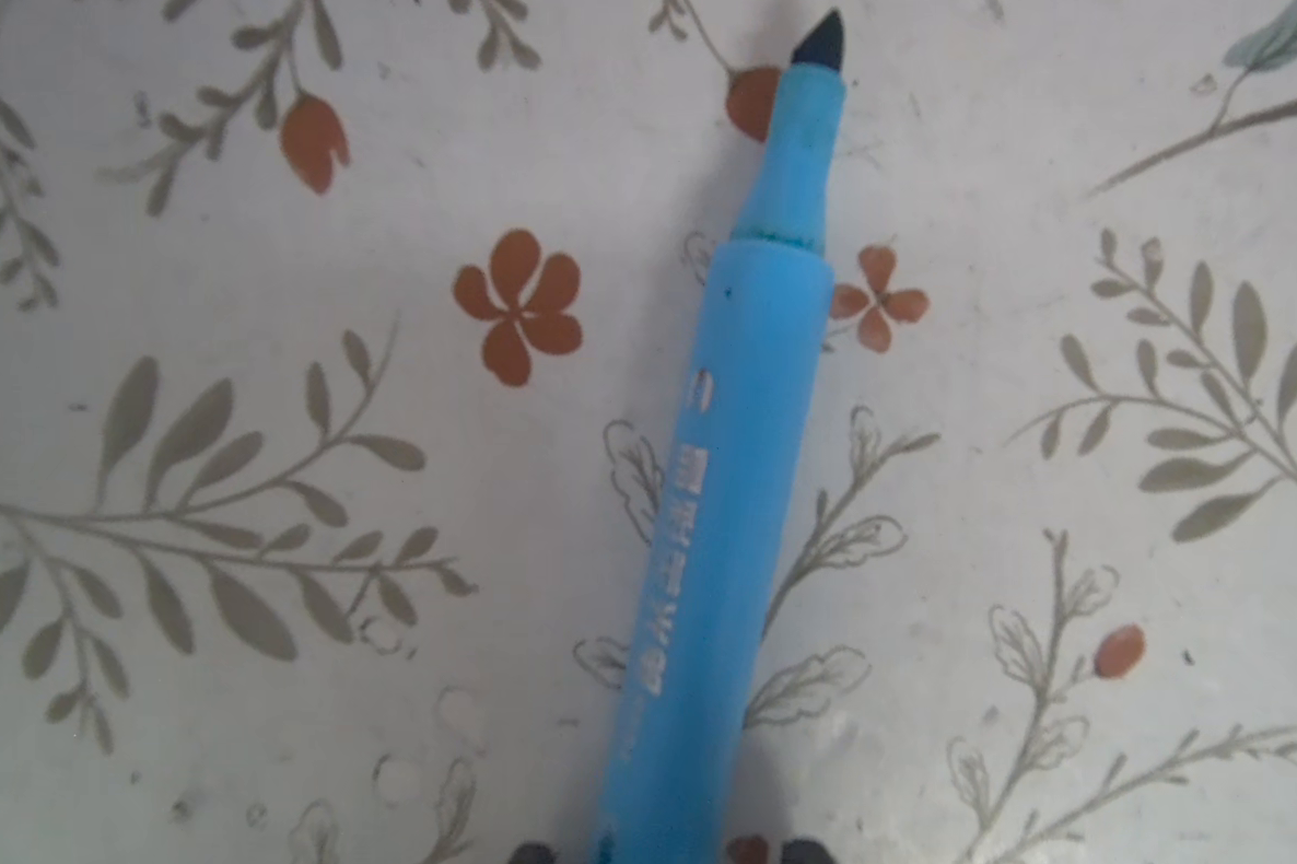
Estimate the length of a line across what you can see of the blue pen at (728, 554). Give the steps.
Physical size ≈ 1.5 cm
Edge pixels: (651, 538), (775, 564)
Size in the image = √((775 - 651)² + (564 - 538)²) = 127 px
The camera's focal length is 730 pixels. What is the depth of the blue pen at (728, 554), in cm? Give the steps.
Depth = focal length × physical size / size in the image = 730 × 1.5 / 127 = 8.6 cm
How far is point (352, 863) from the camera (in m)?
0.098
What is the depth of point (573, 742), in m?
0.098
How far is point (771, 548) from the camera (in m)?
0.088
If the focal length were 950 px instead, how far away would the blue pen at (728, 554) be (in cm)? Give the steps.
Depth = focal length × physical size / size in the image = 950 × 1.5 / 127 = 11.2 cm
